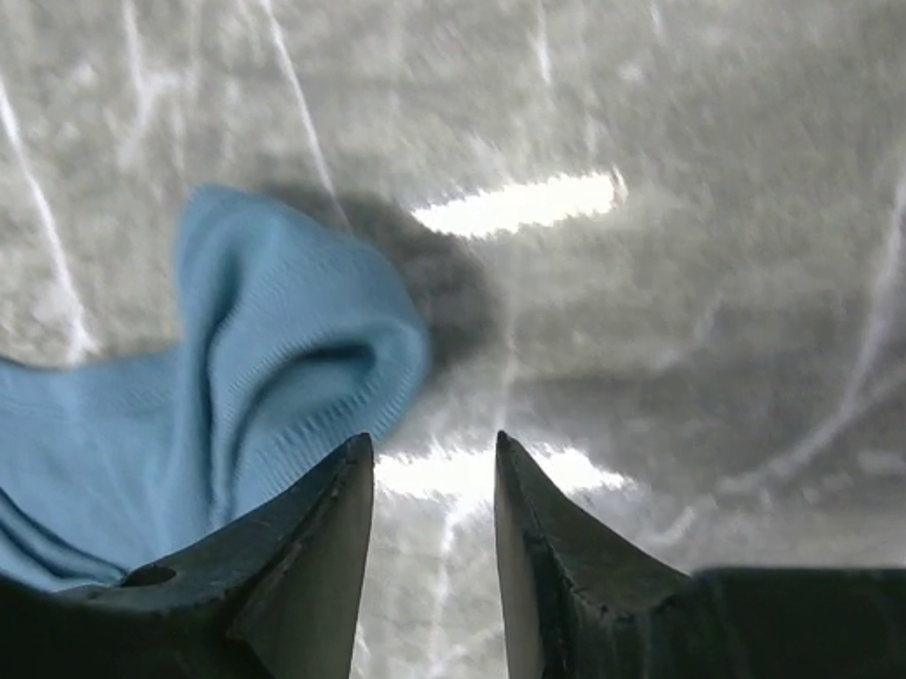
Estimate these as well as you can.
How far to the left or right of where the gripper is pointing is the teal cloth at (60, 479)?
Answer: left by 142 millimeters
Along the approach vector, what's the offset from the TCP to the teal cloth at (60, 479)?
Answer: 49 millimeters
